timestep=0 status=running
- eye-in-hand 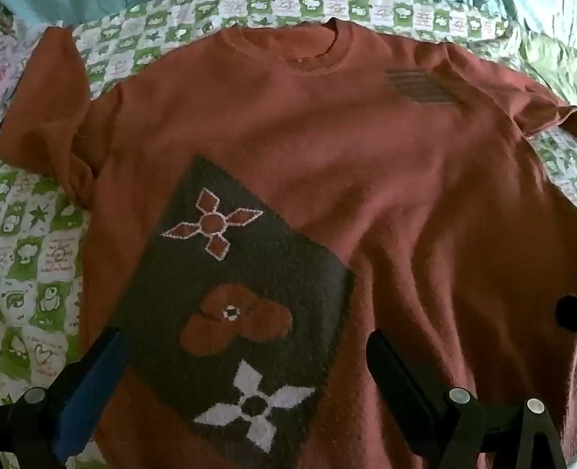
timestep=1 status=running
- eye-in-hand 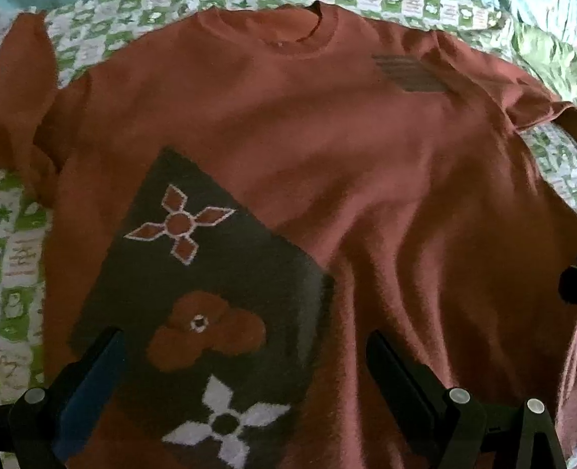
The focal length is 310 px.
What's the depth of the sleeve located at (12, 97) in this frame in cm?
23.8
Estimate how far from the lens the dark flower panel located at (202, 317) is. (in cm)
17.2
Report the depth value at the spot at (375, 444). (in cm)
14.6
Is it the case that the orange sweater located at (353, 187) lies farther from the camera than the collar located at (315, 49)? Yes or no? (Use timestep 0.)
no
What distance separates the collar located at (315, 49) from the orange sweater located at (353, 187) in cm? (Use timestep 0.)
23.0
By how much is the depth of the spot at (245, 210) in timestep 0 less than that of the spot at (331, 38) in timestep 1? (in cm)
10.8
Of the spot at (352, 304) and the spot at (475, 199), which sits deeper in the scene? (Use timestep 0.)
spot at (475, 199)
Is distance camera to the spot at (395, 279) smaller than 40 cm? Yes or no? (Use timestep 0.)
yes
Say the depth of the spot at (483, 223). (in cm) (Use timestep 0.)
24.4
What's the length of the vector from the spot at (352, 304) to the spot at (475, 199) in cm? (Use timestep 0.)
17.1
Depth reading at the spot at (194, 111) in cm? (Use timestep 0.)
27.8
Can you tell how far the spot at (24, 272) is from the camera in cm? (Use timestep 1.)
17.0
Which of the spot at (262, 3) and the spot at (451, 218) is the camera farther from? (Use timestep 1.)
spot at (262, 3)
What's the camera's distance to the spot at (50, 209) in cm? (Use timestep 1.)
19.9
